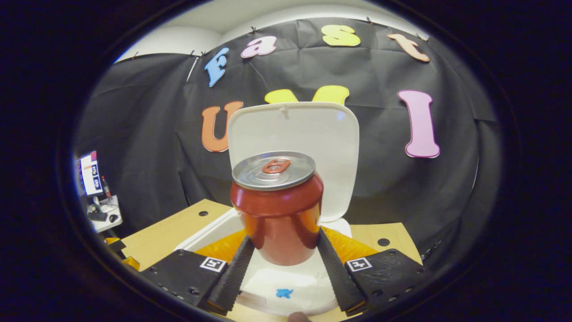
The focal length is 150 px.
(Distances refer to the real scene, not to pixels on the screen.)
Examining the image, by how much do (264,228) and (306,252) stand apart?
0.191ft

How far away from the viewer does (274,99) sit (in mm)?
543

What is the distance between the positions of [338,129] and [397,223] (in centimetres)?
64.3

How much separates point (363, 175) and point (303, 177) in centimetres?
48.6

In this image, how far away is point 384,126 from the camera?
413 millimetres

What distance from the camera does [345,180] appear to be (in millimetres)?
176

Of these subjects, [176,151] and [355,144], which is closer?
[355,144]

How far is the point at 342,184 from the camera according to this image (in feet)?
0.59

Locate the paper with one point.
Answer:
(283, 293)

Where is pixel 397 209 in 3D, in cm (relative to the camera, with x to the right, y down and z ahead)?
(46.1, 20.7, 44.8)

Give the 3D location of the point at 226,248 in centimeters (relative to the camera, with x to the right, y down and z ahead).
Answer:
(-5.0, 7.6, 9.0)

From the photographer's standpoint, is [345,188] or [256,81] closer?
[345,188]

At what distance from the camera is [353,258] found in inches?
2.85

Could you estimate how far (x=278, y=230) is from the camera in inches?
3.24

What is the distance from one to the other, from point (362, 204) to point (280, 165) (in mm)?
540

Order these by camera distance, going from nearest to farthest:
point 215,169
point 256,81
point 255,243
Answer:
1. point 255,243
2. point 256,81
3. point 215,169

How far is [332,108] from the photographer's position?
0.15 m

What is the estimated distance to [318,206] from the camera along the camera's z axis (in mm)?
90

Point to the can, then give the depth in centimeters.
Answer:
(277,205), 7.5 centimeters
